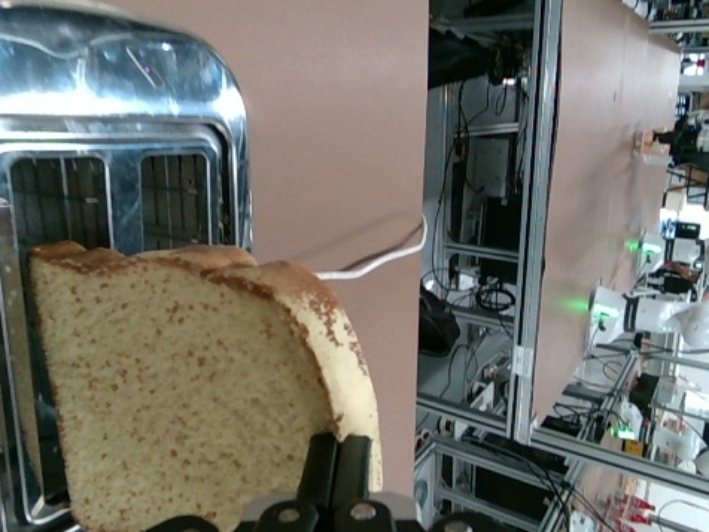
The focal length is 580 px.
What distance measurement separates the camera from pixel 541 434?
5.222 ft

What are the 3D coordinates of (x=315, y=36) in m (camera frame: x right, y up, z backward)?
(-0.040, 0.236, -0.590)

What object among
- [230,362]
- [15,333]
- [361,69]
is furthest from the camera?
[361,69]

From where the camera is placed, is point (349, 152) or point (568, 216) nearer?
point (349, 152)

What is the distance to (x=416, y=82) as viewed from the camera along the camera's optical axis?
2.523 feet

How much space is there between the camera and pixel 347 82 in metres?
0.649

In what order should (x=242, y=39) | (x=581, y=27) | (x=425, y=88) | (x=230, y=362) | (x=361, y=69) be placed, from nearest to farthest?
(x=230, y=362) → (x=242, y=39) → (x=361, y=69) → (x=425, y=88) → (x=581, y=27)

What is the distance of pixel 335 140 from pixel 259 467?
1.692 feet

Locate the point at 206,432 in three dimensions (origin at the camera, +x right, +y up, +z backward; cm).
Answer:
(-4.6, -5.2, -18.1)

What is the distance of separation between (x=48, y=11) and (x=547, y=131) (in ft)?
4.139

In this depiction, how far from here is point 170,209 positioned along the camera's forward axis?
27.4cm

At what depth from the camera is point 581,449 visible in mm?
1634

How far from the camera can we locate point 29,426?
0.739 ft

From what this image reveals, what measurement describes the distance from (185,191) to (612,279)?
2.212 meters

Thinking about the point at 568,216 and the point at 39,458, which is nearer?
the point at 39,458

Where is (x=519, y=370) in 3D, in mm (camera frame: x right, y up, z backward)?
(431, -272, -1495)

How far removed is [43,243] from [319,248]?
433 mm

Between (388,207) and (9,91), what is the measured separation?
0.582m

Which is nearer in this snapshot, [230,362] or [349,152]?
[230,362]

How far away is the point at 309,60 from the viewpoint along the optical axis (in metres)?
0.589

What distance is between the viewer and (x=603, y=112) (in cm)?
169.7

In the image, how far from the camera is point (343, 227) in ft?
2.236

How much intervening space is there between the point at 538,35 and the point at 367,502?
1.361 m
